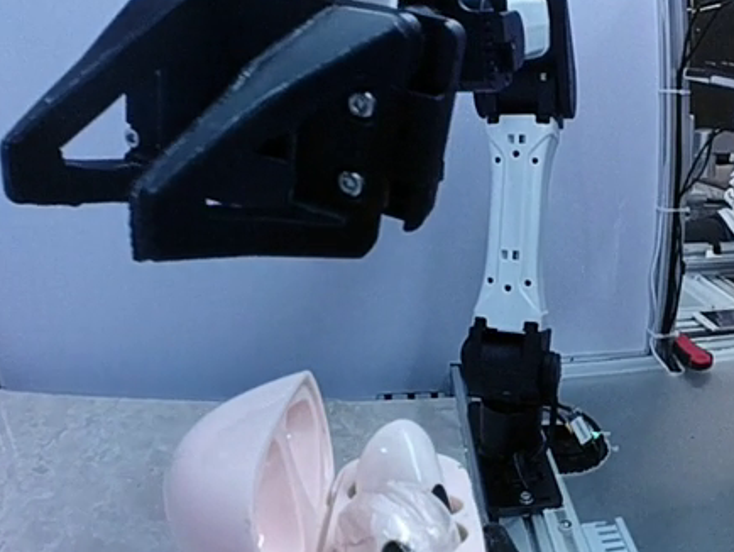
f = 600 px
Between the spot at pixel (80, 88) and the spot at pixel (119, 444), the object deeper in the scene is the spot at pixel (119, 444).
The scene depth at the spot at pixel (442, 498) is 72 millimetres.
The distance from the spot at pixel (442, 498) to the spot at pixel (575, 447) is 568 millimetres.
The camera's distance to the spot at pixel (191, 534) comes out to 66 millimetres.
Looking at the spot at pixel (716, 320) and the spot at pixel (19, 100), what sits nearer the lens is the spot at pixel (19, 100).
